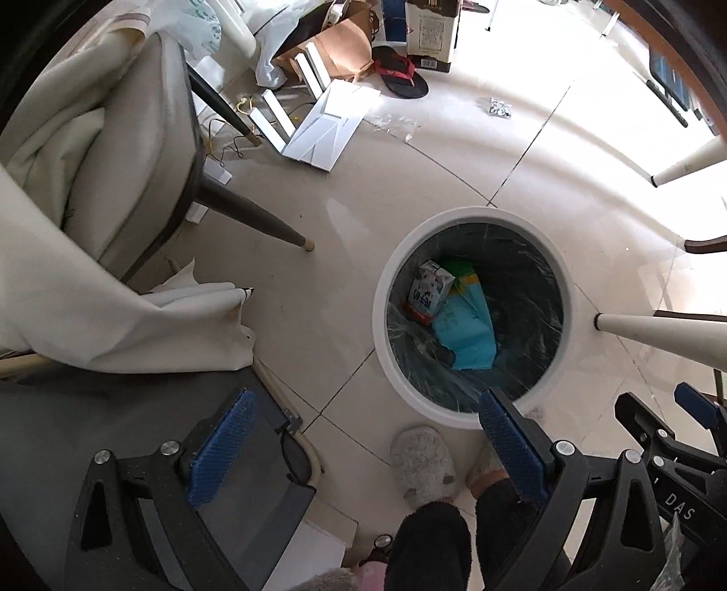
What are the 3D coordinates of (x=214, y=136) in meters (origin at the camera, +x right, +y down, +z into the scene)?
(-0.417, -0.470, 0.578)

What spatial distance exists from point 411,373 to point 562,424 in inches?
19.66

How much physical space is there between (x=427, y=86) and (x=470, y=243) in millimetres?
501

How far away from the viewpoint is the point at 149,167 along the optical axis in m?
0.146

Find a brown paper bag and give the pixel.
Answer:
(341, 50)

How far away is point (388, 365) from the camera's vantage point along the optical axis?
0.294m

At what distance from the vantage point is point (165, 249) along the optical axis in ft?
2.066

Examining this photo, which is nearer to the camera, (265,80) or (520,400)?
(520,400)

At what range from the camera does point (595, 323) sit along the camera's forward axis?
49.4cm

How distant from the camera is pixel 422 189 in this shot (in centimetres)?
54.2

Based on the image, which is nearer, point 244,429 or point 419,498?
point 244,429

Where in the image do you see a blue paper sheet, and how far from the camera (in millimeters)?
[468, 332], 430 millimeters

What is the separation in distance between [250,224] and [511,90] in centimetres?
73.6

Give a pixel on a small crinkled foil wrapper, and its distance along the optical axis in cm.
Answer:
[500, 108], 50.0 cm

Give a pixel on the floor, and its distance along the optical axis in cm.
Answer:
(409, 191), 54.5 cm

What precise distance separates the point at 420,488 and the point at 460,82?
94.5 cm

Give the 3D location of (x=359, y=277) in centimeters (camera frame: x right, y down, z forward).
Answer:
(-1.3, -6.0, 56.2)

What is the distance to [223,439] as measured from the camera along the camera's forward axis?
7.8 cm

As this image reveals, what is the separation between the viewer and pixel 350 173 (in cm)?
56.0

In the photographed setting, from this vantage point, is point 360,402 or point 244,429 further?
point 360,402

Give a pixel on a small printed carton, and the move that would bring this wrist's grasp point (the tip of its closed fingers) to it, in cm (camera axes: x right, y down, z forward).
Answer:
[430,291], offset (9.5, -5.9, 27.6)

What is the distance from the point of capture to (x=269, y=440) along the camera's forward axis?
48.3 centimetres
